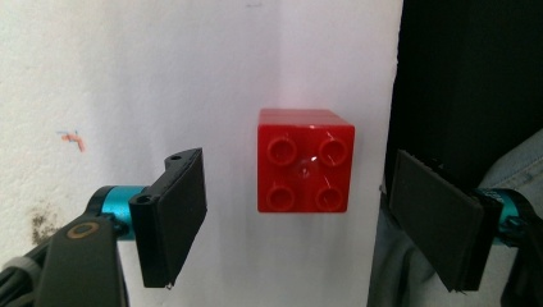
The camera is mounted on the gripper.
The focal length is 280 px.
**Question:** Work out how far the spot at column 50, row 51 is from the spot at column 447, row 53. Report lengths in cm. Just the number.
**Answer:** 24.5

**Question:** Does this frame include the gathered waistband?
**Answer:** no

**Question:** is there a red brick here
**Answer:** yes

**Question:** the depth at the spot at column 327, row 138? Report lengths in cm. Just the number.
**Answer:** 8.8

